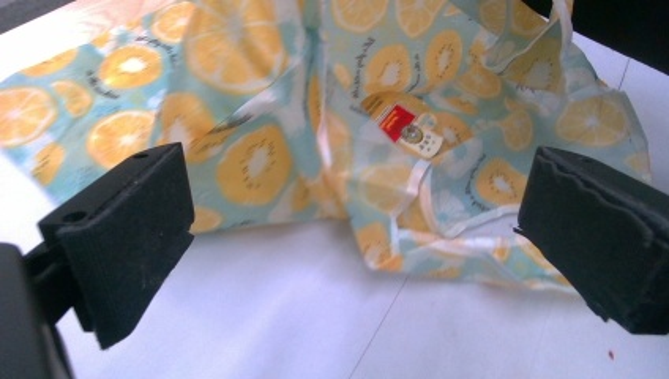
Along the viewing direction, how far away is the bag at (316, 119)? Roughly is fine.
20 centimetres.

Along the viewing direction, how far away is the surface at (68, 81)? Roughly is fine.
26 centimetres.

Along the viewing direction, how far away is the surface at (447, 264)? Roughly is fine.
23 centimetres.

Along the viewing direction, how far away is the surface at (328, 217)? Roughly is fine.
24 centimetres.

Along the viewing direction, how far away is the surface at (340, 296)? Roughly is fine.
22 centimetres.

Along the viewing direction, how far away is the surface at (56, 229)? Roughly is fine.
6 centimetres.

